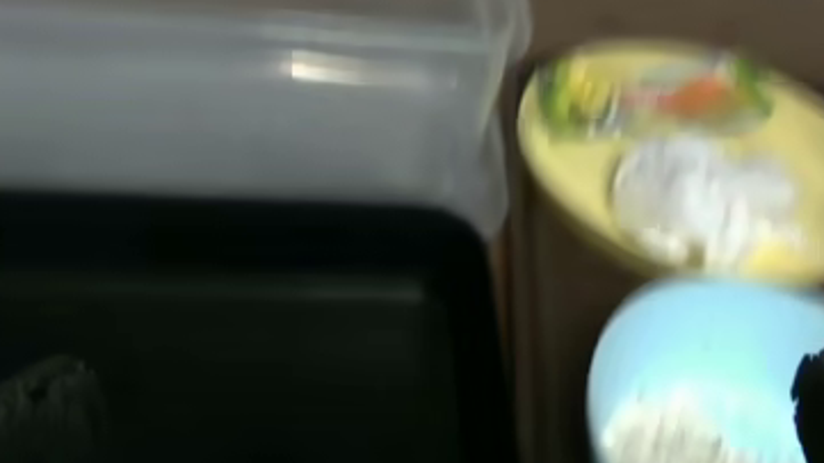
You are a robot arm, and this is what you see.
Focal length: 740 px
Operator: Pushing the light blue bowl at 720,336 from its right side in the image, would it travel toward the edge or the middle of the photo?
[A] the middle
[B] the edge
Robot: A
Operator: Is the horizontal gap from the light blue bowl at 720,336 to the left edge bigger than half the image width?
[A] yes
[B] no
Robot: A
Operator: Suppose two copies of the black tray at 279,325 slid sideways at the same speed in opposite directions. Which way, right or left, is the one that exits the photo first going?
[A] left
[B] right
Robot: A
